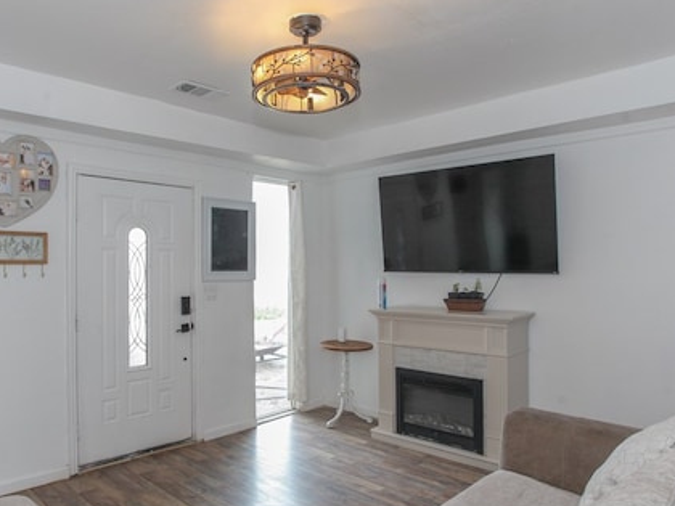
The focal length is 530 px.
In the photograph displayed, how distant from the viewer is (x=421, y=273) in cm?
471

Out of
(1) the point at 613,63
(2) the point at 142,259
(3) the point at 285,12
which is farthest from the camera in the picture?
(2) the point at 142,259

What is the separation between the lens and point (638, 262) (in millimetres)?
3599

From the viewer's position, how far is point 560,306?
3.93 metres

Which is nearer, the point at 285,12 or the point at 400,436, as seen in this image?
the point at 285,12

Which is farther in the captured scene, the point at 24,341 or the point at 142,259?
the point at 142,259

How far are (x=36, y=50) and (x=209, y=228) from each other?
1864 mm

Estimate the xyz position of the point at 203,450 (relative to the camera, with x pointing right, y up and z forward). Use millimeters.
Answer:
(-1055, -1551, 4017)

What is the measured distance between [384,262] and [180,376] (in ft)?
6.64

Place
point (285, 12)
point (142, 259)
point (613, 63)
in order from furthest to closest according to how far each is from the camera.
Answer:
point (142, 259) > point (613, 63) > point (285, 12)

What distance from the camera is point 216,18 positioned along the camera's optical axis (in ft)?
8.34

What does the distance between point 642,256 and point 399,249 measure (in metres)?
1.81

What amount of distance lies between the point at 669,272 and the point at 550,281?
74 cm

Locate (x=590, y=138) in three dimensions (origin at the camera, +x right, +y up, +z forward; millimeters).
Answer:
(1733, 778, 3798)

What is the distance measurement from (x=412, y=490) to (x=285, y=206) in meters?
3.45

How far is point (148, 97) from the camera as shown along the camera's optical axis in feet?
12.0

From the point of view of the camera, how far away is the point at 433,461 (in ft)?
12.8

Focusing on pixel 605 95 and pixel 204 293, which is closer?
pixel 605 95

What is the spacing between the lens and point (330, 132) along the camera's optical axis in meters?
4.73

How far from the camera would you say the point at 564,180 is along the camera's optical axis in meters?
3.92

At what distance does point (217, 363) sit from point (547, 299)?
2.67 meters

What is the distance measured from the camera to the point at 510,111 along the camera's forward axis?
3.83 m

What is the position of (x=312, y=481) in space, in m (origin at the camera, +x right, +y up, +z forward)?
(-0.17, -1.53, 3.47)
